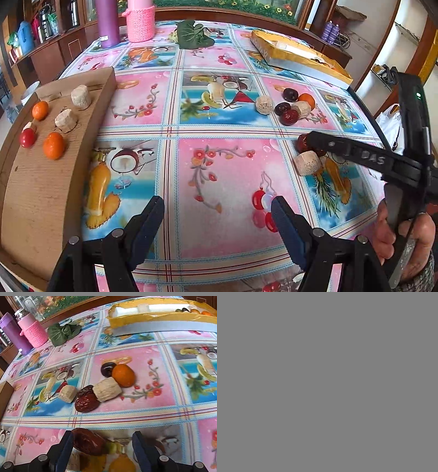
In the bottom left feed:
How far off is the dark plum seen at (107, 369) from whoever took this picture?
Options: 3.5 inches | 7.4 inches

7.4 inches

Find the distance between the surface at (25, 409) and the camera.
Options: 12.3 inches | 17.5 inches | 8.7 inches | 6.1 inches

8.7 inches

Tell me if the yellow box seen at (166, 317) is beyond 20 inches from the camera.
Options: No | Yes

No

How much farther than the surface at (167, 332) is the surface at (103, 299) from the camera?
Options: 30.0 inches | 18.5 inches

30.0 inches

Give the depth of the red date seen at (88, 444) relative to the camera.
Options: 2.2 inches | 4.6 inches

4.6 inches

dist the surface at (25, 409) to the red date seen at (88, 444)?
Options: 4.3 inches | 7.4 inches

7.4 inches

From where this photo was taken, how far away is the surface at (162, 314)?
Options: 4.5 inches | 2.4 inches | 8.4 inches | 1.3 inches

8.4 inches

